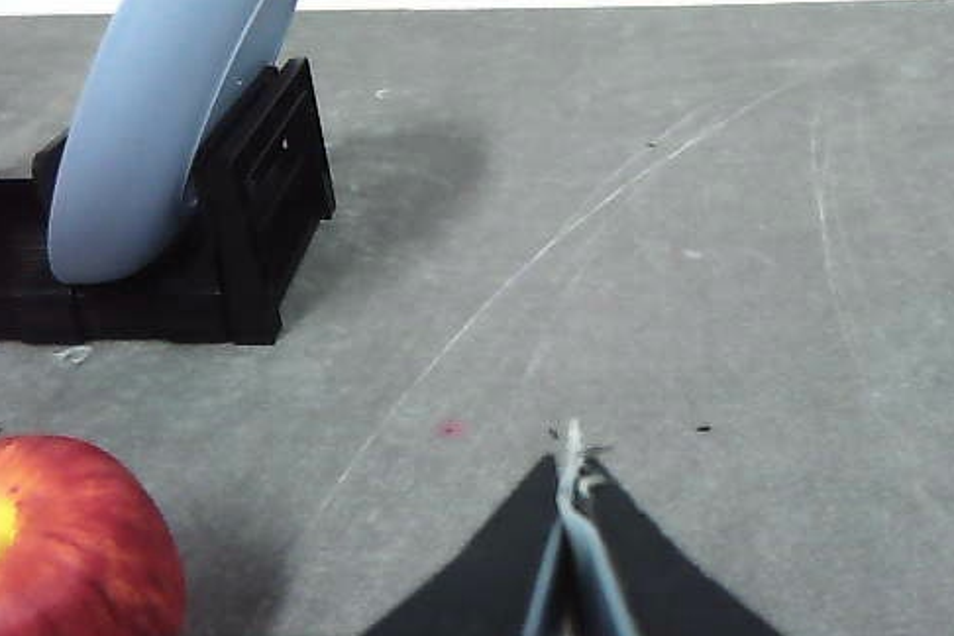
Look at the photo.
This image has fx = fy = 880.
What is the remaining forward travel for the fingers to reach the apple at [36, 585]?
About 38 mm.
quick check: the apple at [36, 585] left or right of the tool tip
Looks like left.
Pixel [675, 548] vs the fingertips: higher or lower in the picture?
Pixel [675, 548] is lower in the picture.
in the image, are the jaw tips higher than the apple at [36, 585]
Yes.
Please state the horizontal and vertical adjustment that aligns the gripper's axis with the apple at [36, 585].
Move 113 mm left and 50 mm down.
